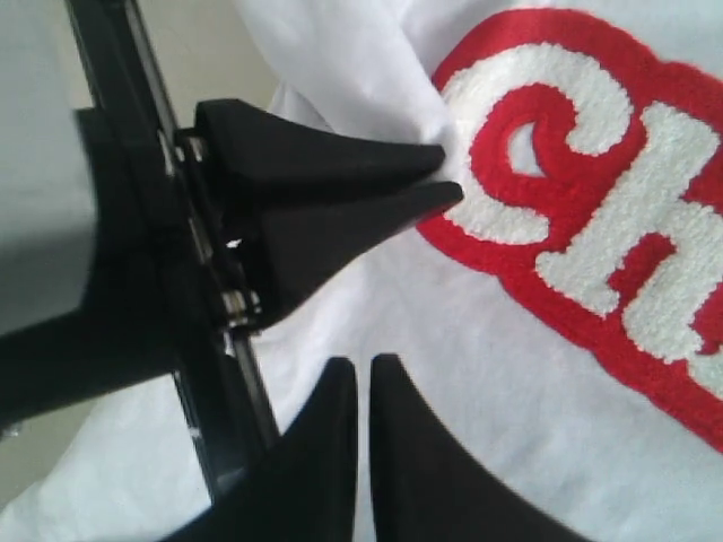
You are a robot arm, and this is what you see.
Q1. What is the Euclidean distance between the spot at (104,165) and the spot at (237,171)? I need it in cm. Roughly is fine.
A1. 3 cm

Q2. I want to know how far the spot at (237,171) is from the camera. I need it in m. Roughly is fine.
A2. 0.12 m

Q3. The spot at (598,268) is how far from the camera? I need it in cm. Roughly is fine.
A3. 17 cm

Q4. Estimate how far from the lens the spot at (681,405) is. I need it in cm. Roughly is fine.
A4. 16 cm

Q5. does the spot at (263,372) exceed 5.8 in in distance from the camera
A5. Yes

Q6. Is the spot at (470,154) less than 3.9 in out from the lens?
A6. No

